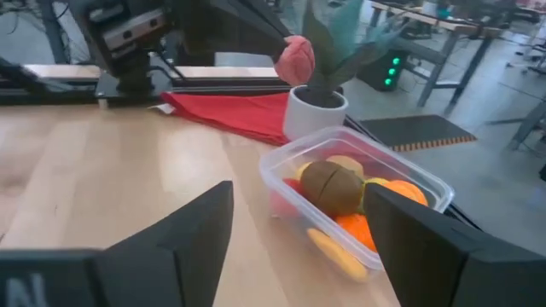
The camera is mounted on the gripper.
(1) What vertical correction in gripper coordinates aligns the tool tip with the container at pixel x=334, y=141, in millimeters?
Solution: Down by 70mm
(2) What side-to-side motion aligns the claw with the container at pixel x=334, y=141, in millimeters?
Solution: Right by 78mm
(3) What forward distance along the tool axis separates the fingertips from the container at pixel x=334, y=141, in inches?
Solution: 10.8in
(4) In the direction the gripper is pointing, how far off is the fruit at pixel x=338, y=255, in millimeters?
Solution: 119mm
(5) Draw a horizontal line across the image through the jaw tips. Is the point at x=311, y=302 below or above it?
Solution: Below
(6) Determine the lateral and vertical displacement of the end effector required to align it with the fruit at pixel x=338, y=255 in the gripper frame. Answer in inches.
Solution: Right by 2.1in / down by 5.3in
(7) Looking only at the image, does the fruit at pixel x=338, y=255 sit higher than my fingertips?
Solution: No
